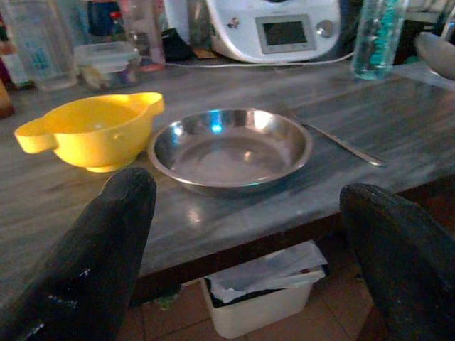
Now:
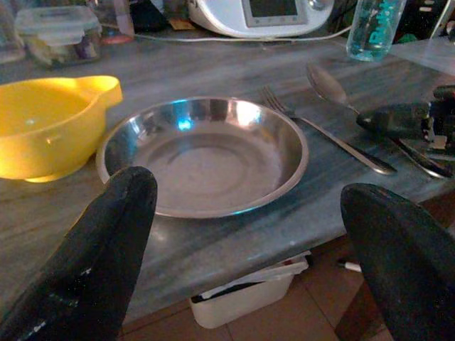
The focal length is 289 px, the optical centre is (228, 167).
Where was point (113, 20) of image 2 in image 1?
[147, 52]
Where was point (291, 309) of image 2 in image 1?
[310, 322]
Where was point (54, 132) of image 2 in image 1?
[116, 131]
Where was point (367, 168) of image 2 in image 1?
[363, 161]
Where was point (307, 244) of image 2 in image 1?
[311, 215]
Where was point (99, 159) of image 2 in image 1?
[150, 153]
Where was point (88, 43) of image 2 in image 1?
[129, 71]
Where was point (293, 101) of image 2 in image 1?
[304, 113]
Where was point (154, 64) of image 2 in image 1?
[184, 86]
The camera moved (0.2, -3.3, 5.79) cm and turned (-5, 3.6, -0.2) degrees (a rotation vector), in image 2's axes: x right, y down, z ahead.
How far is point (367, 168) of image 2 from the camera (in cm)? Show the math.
In image 1: (363, 161)
Lens distortion: small
With the camera's turn undone = (363, 161) rotated by (5, -3.6, 0.2) degrees = (342, 137)
Parallax in y = 137 − 168 = -31 px
Pixels from centre = 137 − 167 = -30 px
Depth = (focal length × move down − pixels from centre × move ahead) / parallax = (289 × (-3.3) − (-30) × 5.79) / (-31) = (-953.7 − (-173.7)) / (-31) = -780 / (-31) = 25.2 cm
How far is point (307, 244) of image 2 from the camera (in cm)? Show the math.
In image 1: (311, 215)
Lens distortion: small
With the camera's turn undone = (311, 215) rotated by (5, -3.6, 0.2) degrees = (291, 189)
Parallax in y = 189 − 244 = -55 px
Pixels from centre = 189 − 167 = 22 px
Depth = (focal length × move down − pixels from centre × move ahead) / parallax = (289 × (-3.3) − 22 × 5.79) / (-55) = (-953.7 − 127.38) / (-55) = -1081.08 / (-55) = 19.7 cm
